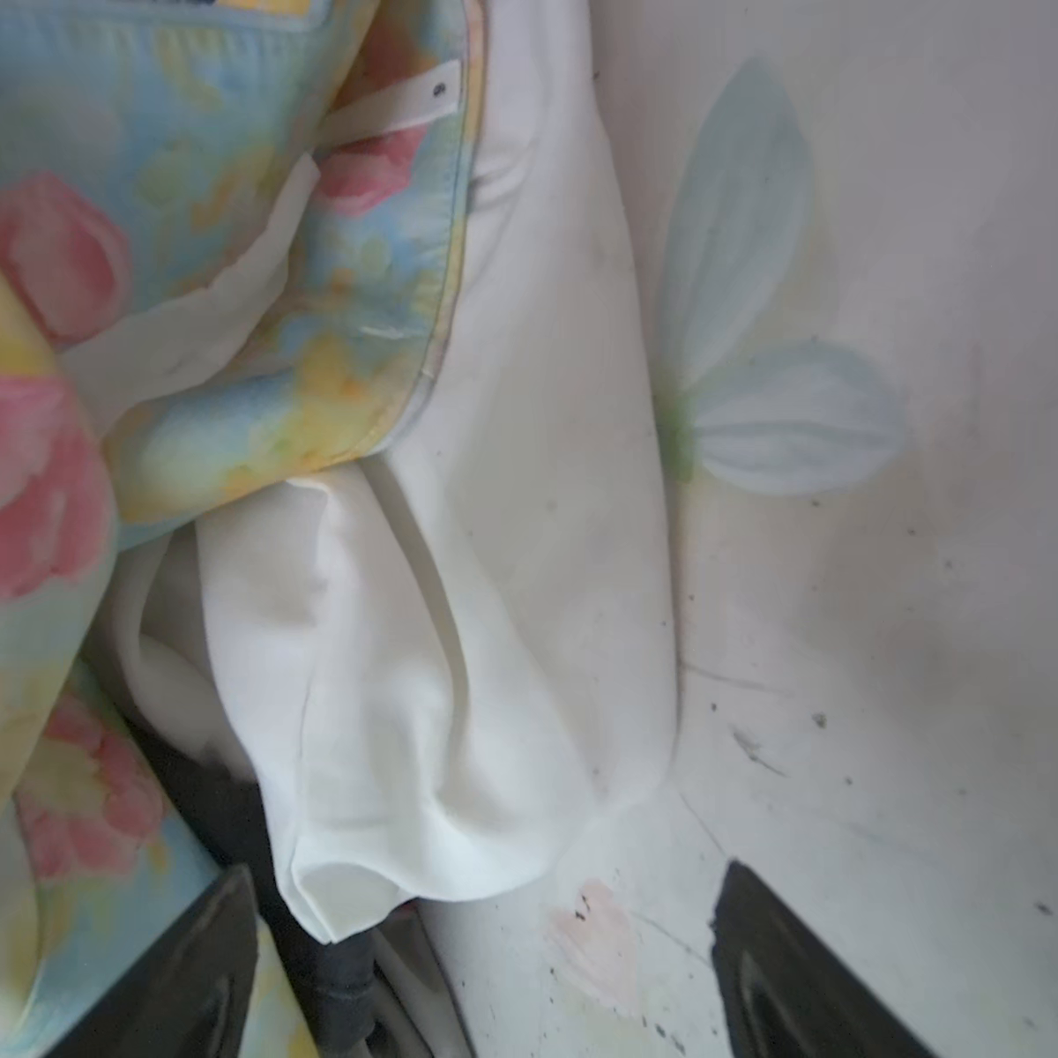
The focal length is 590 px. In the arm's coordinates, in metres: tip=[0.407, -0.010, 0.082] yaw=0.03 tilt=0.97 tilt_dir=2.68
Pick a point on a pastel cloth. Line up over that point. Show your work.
Pastel cloth: pixel (433, 655)
Spot straight below the gripper: (716, 777)
Error right in the image: about -0.043 m
Error up in the image: about 0.026 m
Image right, in the arm's axes = (cos(yaw), sin(yaw)) = (cos(0.03), sin(0.03)) = (1.000, 0.030)
Image up, in the arm's axes = (-sin(yaw), cos(yaw)) = (-0.030, 1.000)
Move = error right * image right + error up * image up = -0.043 * (1.000, 0.030) + 0.026 * (-0.030, 1.000) = (-0.044, 0.025) m
Goal = tip + move = (0.407, -0.010) + (-0.044, 0.025) = (0.363, 0.015) m
Distance to move = sqrt((-0.044)^2 + 0.025^2) = 0.051 m
Already lined up (within 0.02 m)? 0.051 >= 0.02, so no
